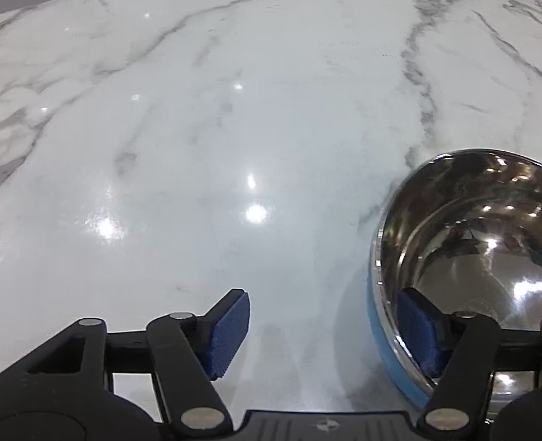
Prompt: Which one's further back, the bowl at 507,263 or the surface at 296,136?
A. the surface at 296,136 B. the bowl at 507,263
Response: A

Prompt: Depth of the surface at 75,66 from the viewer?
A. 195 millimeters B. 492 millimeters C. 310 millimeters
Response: C

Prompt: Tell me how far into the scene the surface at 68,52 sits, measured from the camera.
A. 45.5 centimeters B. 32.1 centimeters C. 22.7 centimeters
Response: B

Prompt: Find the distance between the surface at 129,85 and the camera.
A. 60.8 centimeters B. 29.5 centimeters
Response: B

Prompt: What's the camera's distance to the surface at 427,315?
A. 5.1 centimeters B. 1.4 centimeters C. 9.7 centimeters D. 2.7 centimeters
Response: C

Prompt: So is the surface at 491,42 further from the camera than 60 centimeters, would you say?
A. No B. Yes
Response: A

